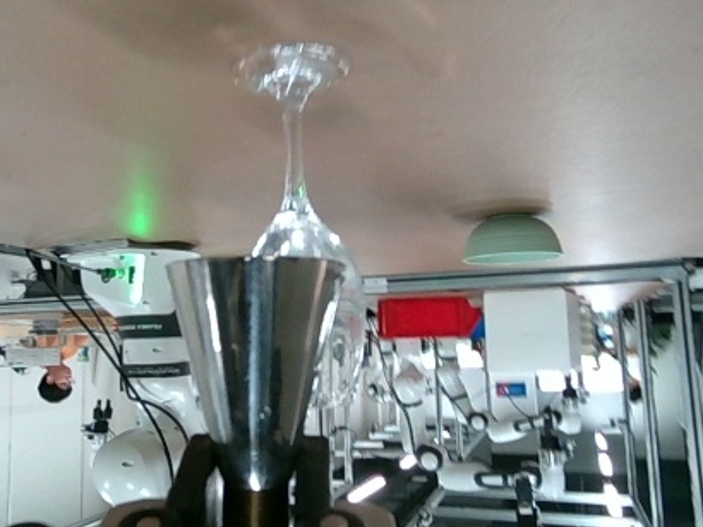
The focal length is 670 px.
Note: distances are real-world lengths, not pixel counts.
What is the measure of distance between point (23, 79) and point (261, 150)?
21.5cm

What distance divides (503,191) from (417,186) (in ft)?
0.355

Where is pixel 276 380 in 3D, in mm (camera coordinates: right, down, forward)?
(-16, 25, 144)

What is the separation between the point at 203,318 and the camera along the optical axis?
14.4 centimetres

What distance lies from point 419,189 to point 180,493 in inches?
25.19

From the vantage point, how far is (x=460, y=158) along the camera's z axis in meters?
0.619

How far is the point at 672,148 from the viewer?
614 millimetres

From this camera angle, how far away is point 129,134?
50.0cm

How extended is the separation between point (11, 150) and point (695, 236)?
1.126m

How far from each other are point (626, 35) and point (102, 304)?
912 mm

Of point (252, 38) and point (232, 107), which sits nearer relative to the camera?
point (252, 38)

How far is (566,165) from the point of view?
2.169 ft

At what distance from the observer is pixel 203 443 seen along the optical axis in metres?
0.152

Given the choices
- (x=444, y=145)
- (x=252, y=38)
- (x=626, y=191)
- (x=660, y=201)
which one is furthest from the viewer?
(x=660, y=201)

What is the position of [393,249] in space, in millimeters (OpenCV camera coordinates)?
(76, -26, 1257)

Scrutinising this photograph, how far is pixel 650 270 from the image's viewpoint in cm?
187.4

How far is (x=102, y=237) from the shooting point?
980mm

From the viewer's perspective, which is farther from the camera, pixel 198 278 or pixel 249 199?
pixel 249 199

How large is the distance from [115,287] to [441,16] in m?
0.835

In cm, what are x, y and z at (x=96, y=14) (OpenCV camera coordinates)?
(-12.5, -12.2, 31.4)

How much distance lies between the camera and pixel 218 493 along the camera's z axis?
6.08 inches

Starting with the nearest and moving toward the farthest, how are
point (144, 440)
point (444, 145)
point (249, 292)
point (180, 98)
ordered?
point (249, 292) < point (180, 98) < point (444, 145) < point (144, 440)

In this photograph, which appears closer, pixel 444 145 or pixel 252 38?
pixel 252 38
